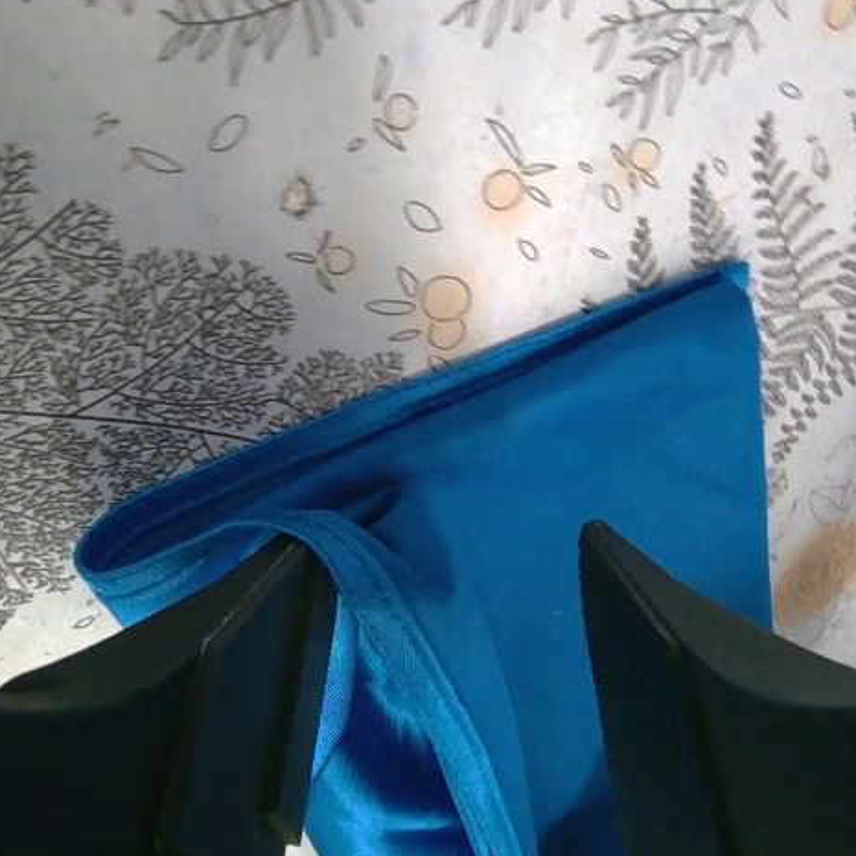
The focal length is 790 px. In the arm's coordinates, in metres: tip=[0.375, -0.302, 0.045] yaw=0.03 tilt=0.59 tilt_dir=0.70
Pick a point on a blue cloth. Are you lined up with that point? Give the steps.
Blue cloth: at (440, 485)
Where the gripper would land: (400, 466)
Offset right in the picture ≈ 0.009 m
Offset up in the picture ≈ -0.007 m
Picture right, in the arm's axes = (cos(yaw), sin(yaw)) = (cos(0.03), sin(0.03)) = (1.000, 0.030)
Picture up, in the arm's axes = (-sin(yaw), cos(yaw)) = (-0.030, 1.000)
Move = offset right · picture right + offset up · picture up = 0.009 · (1.000, 0.030) + (-0.007) · (-0.030, 1.000) = (0.009, -0.007) m
Goal = tip + move = (0.375, -0.302) + (0.009, -0.007) = (0.384, -0.309) m
Length of the move = √(0.009² + (-0.007)²) = 0.011 m
Lined up (within 0.02 m)? 0.011 < 0.02, so yes
